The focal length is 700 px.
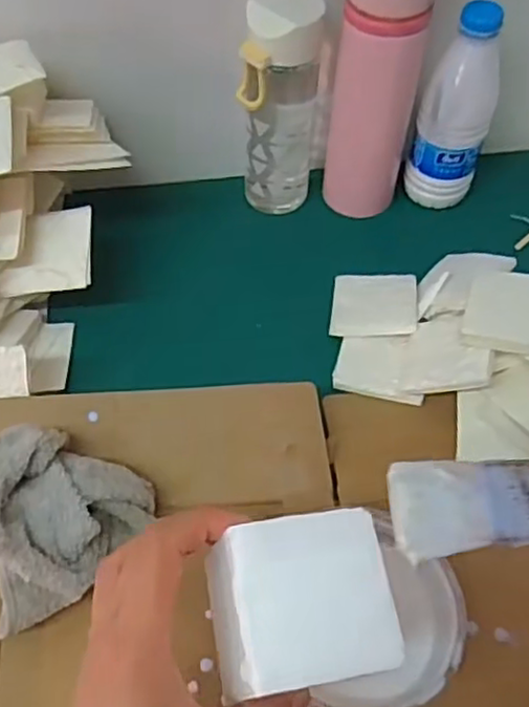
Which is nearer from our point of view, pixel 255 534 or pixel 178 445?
pixel 255 534

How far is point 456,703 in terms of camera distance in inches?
16.03

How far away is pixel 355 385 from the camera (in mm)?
543

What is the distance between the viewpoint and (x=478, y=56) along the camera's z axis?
1.808ft

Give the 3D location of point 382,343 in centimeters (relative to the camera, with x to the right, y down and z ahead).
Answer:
(9.4, -0.8, 55.8)

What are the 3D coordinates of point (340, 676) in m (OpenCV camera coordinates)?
(0.030, 0.127, 0.279)

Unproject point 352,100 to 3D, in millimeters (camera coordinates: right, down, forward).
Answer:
(72, -207, 574)

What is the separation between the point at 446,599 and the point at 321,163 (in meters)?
0.407

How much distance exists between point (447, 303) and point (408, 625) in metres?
0.254

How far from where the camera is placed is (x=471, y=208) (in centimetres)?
65.5

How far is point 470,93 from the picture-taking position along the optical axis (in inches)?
22.51

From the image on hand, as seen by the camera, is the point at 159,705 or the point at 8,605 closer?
the point at 159,705

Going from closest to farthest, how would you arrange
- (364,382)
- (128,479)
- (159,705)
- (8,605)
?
(159,705)
(8,605)
(128,479)
(364,382)

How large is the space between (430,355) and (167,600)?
32.0 cm

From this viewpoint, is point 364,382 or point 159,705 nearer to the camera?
point 159,705

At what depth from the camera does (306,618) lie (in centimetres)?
28.5

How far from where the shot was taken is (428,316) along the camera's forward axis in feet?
1.839

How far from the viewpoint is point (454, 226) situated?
645 millimetres

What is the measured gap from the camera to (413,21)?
0.512 metres

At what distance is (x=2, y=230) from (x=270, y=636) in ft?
1.217

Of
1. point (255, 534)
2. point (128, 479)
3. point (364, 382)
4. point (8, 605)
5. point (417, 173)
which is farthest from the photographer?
point (417, 173)

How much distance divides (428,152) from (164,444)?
34.2 cm
